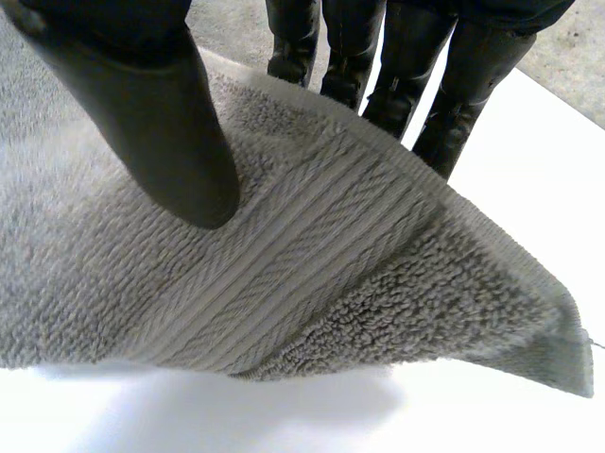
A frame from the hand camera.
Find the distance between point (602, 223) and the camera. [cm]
The camera is 43.2 centimeters from point (602, 223).
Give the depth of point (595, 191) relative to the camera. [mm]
Roughly 464 millimeters.
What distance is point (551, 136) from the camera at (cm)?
The depth is 50.8 centimeters.
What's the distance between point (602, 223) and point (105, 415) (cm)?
approx 53.5 centimeters
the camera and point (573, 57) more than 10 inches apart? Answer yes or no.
Yes.
